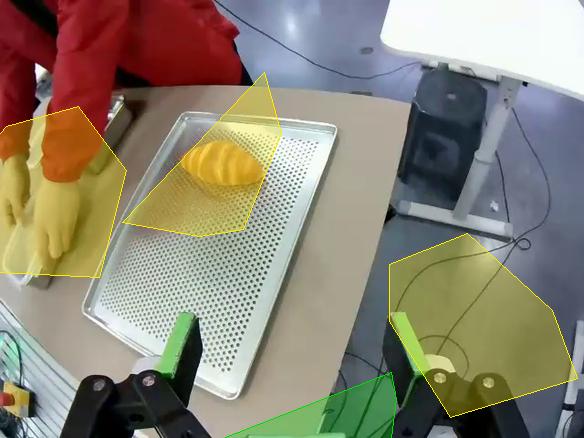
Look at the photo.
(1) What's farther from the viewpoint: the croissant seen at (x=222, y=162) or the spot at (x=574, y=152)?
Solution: My answer is the spot at (x=574, y=152).
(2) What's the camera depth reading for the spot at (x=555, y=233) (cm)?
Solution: That's 111.7 cm.
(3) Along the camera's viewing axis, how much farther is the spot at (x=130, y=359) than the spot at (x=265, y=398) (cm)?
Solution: I'd say 5.7 cm.
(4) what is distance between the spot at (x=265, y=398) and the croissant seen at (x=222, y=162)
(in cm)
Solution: I get 32.1 cm.
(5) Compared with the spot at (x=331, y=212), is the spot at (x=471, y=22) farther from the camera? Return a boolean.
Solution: True
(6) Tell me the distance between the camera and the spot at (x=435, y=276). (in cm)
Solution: Somewhere near 118.7 cm.
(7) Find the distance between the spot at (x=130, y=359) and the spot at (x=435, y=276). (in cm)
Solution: Approximately 110.7 cm.
